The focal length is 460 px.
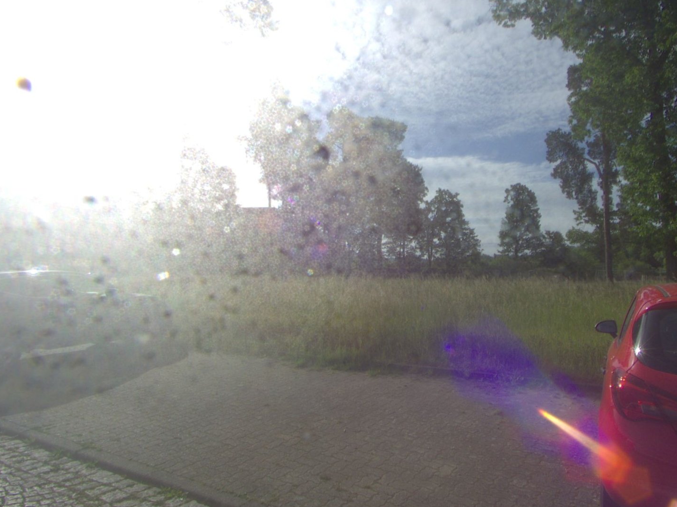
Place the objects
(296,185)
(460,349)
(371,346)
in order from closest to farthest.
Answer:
(460,349)
(371,346)
(296,185)

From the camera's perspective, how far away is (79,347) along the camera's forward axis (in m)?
10.2

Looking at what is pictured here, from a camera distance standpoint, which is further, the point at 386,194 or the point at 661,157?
the point at 386,194

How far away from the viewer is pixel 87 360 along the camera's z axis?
854 cm

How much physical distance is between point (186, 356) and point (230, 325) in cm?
153

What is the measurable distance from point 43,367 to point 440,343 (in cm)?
663

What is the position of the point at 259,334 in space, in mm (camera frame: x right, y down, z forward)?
(-1640, 1642, 9878)

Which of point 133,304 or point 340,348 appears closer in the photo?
point 340,348

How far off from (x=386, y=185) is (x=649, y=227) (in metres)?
37.8

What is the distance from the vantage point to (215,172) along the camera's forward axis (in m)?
73.6

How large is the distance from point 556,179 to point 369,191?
73.9 ft

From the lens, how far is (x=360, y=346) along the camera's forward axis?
8.00 m

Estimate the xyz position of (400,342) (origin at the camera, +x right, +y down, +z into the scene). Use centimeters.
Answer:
(107, 148, 791)

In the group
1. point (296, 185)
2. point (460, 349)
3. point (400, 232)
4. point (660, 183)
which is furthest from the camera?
point (400, 232)

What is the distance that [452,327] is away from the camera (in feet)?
25.9

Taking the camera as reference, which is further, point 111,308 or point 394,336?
point 111,308

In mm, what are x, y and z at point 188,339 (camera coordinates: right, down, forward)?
(-3139, 1749, 10034)

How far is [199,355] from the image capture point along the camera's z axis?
8921 millimetres

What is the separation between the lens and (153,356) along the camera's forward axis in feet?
28.7

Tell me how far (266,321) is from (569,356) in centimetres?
619

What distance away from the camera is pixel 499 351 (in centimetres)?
701

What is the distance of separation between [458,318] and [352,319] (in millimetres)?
1940

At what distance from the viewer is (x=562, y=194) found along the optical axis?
140 ft
